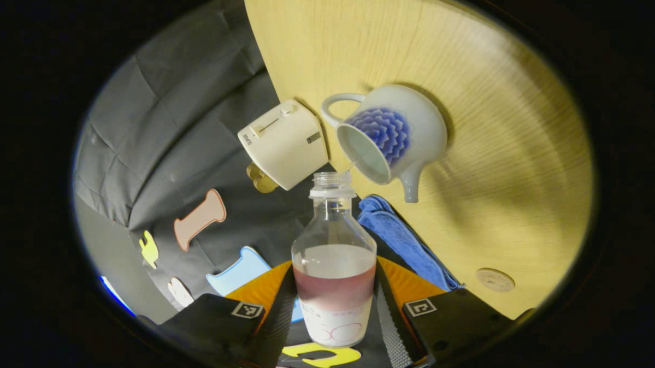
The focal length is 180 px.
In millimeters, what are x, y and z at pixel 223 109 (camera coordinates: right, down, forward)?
(-323, -261, 422)

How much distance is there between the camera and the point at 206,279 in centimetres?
45.6

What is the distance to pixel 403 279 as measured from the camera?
9.5cm

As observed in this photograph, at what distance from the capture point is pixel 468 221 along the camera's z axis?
6.84 inches

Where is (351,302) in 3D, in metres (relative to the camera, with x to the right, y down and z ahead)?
(0.016, 0.095, 0.095)

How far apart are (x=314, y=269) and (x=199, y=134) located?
59.9 centimetres

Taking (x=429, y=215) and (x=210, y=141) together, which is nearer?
(x=429, y=215)

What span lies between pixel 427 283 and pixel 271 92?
2.017ft

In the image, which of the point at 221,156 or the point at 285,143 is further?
the point at 221,156

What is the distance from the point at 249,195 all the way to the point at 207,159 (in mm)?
258

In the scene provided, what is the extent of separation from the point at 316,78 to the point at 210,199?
59.1 cm

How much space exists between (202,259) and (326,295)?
0.664 m

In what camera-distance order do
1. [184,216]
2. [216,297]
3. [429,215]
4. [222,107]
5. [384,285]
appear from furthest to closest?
[184,216]
[222,107]
[429,215]
[384,285]
[216,297]

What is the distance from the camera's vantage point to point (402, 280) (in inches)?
3.68

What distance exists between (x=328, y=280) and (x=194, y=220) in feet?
2.268

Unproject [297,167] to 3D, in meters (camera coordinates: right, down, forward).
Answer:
(-0.074, -0.047, 0.423)

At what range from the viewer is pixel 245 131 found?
12.97 inches

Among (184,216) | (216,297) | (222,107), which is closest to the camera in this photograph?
(216,297)

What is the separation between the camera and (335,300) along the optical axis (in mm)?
94

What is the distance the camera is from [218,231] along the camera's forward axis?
0.511 meters

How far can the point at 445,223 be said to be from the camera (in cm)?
22.6

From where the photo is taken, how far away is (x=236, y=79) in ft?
1.343

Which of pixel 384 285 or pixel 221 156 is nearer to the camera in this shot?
pixel 384 285
